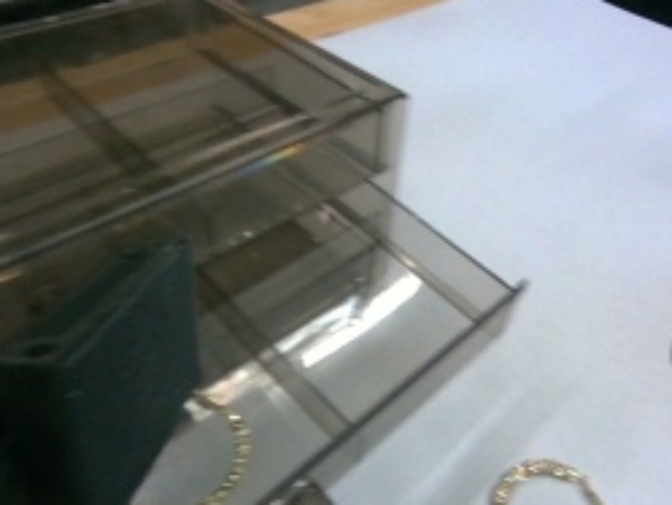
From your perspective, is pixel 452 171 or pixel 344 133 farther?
pixel 452 171

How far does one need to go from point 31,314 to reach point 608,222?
0.935ft

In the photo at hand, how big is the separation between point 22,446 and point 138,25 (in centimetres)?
23.1

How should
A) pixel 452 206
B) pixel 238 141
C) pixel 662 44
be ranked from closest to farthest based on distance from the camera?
pixel 238 141
pixel 452 206
pixel 662 44

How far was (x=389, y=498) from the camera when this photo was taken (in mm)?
209

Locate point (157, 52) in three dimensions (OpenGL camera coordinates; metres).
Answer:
(-0.078, 0.089, -0.265)

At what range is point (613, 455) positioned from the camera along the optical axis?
220 millimetres

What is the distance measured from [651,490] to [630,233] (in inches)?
5.91

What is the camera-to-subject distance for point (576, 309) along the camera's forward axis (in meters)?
0.273

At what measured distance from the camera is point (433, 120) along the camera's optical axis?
389mm

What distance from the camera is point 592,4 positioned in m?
0.555

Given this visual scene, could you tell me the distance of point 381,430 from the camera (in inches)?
7.08

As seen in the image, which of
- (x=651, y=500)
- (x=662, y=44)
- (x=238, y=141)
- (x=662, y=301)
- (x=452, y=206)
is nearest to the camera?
(x=238, y=141)

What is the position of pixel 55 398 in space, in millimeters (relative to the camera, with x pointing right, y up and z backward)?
(-29, -15, -64)

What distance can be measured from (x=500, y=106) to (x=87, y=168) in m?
0.284

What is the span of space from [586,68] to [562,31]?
0.073 metres

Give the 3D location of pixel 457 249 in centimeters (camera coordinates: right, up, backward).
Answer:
(4.4, 0.1, -20.9)

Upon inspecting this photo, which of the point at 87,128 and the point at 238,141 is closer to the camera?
the point at 238,141

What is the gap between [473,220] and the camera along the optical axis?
31.7cm

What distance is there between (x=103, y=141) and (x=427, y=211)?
168 millimetres

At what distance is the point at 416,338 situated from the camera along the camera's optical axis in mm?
259

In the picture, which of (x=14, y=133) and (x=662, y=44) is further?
(x=662, y=44)

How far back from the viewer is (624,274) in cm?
29.0
